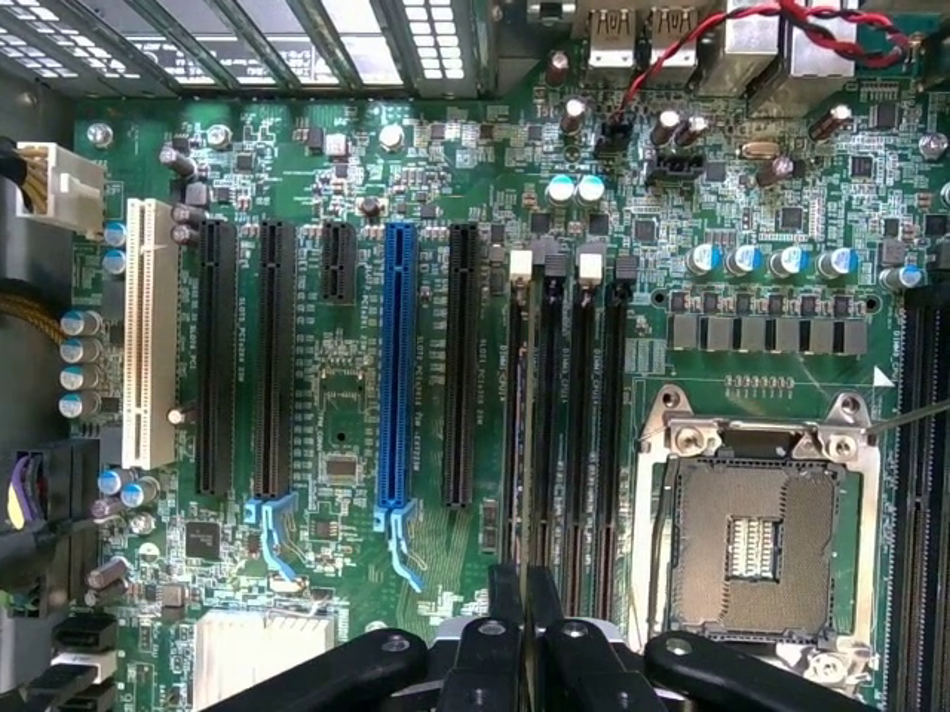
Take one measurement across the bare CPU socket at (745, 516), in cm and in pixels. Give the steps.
True span ≈ 7.4 cm
Opposite edges: (635, 512), (868, 521)
Apparent span = √((868 − 635)² + (521 − 512)²) = 233 px
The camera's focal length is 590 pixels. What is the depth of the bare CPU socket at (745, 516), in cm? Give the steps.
Distance = focal length × true span ÷ apparent span = 590 × 7.4 ÷ 233 = 18.7 cm
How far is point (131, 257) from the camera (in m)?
0.183
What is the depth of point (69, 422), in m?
0.200
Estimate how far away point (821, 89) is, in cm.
16.4
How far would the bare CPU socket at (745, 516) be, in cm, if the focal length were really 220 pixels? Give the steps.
Distance = focal length × true span ÷ apparent span = 220 × 7.4 ÷ 233 = 7.0 cm
